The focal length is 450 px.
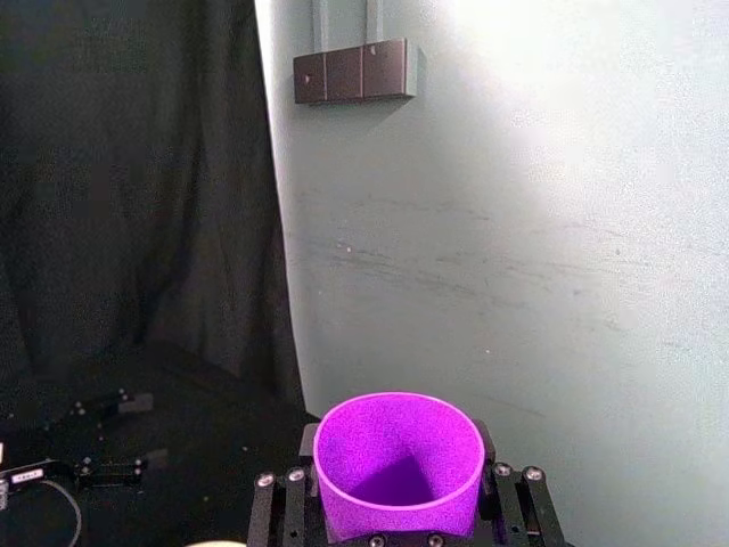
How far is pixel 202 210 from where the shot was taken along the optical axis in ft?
3.116

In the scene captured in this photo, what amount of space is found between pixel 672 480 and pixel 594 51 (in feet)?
2.051

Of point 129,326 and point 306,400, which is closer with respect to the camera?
point 129,326

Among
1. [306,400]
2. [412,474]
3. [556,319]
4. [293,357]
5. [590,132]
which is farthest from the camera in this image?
[306,400]

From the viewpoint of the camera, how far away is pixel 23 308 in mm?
765

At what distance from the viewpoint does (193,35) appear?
0.872 meters

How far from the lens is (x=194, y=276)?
97.3 centimetres

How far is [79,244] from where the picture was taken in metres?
0.805

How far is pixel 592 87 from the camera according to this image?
23.98 inches

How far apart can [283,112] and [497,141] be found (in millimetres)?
497

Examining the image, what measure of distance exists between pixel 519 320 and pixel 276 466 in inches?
17.56

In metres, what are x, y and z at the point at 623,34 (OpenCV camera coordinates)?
(0.336, -0.310, 0.575)

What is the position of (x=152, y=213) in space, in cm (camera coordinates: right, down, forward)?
(-41.9, -12.0, 88.4)

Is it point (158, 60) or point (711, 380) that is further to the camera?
point (158, 60)

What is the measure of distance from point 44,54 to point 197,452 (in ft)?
2.244

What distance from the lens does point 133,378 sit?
30.41 inches

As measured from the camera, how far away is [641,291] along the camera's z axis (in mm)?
626

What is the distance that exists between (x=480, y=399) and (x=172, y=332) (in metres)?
0.651

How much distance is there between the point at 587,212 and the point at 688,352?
0.769ft

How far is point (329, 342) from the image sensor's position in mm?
1045

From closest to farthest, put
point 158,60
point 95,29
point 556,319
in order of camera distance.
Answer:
point 556,319, point 95,29, point 158,60

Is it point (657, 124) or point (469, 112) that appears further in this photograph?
point (469, 112)

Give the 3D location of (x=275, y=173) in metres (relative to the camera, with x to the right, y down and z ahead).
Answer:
(-0.186, -0.211, 0.940)
